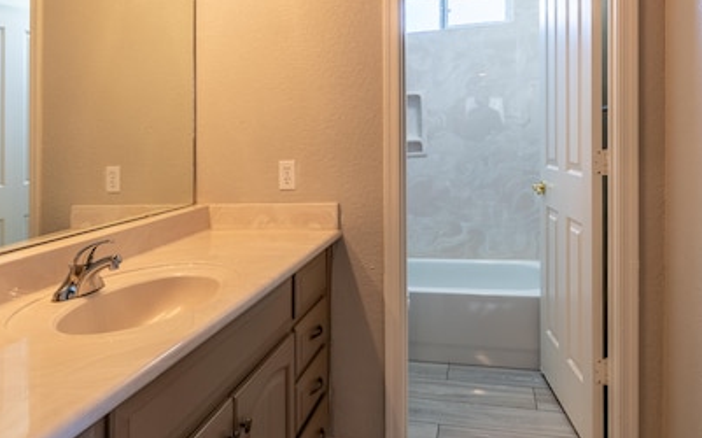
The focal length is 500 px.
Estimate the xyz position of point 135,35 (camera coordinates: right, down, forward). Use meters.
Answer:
(-0.73, -0.62, 1.72)

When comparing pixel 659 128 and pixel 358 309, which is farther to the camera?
pixel 358 309

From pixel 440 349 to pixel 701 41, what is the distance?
1883 millimetres

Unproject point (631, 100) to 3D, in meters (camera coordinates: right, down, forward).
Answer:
(0.87, -0.37, 1.50)

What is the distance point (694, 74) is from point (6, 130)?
5.80ft

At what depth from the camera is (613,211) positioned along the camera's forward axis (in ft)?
5.16

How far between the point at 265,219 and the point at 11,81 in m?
0.90

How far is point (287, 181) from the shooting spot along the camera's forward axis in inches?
74.1

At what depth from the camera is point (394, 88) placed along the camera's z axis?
5.64ft

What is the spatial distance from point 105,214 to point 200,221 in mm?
385

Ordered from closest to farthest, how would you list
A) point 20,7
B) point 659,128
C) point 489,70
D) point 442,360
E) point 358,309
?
point 20,7 < point 659,128 < point 358,309 < point 442,360 < point 489,70

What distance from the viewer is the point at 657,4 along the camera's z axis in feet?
4.88

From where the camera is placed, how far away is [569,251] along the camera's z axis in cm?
196

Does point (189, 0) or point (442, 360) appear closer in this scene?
point (189, 0)

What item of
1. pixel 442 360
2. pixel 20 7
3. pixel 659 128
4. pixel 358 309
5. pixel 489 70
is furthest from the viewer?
pixel 489 70

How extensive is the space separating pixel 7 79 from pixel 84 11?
398mm

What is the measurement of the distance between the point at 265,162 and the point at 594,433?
155 cm

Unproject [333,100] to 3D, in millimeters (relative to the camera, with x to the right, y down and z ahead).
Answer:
(-60, -431, 1806)

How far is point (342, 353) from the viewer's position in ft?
6.14

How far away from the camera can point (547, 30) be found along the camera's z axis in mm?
2225

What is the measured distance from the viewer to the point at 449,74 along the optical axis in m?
3.35

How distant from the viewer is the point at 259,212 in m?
1.91
